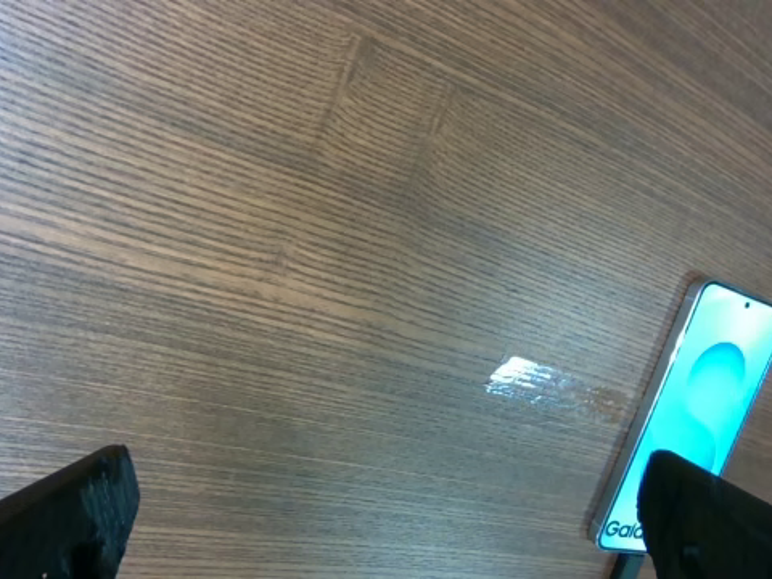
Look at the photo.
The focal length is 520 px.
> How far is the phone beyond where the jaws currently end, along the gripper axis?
151 mm.
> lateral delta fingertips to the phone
Right by 164 mm.
